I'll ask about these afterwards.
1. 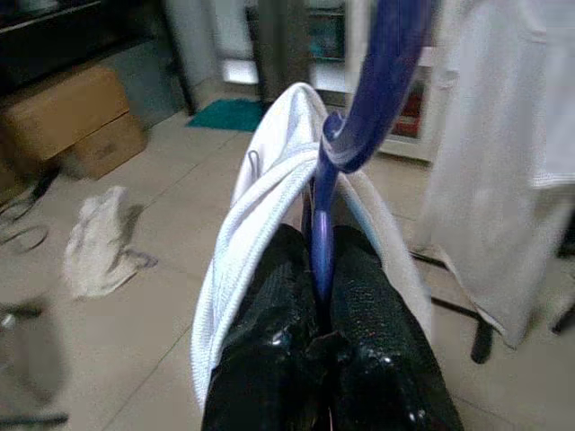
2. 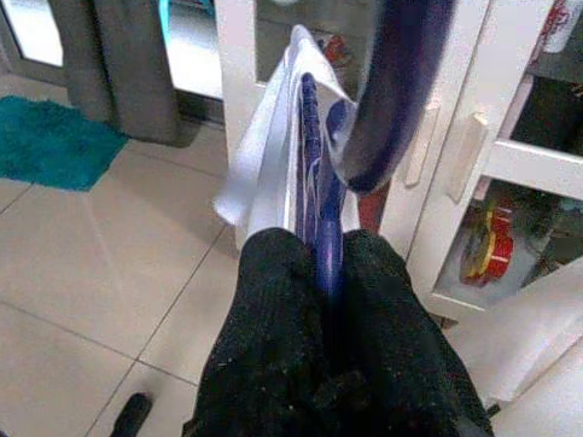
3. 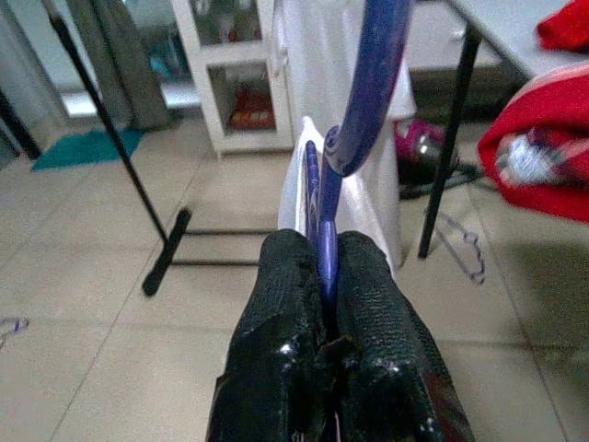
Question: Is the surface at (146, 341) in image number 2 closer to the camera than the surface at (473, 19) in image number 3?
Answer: no

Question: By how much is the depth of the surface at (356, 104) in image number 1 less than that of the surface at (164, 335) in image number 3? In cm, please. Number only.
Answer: 94.3

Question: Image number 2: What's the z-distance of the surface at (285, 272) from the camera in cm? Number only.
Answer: 7.4

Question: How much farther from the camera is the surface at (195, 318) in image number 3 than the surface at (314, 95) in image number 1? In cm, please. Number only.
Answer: 86.2

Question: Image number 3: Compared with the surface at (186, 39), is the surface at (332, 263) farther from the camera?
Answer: no

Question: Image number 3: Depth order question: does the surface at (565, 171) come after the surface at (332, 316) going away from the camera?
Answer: yes

